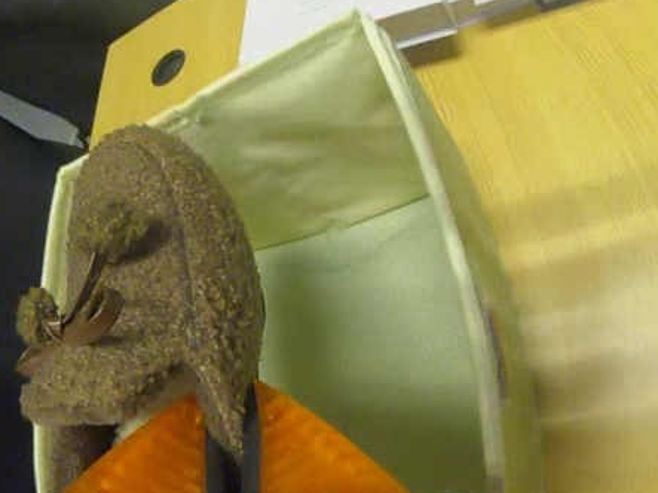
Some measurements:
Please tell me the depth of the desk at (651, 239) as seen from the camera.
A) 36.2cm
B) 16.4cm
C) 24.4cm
C
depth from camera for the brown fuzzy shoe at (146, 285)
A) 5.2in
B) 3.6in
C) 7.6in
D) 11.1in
A
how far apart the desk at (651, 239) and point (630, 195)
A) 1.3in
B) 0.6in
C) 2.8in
A
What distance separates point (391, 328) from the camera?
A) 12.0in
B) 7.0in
A
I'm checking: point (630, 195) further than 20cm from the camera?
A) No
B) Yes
B
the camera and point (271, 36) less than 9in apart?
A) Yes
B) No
B
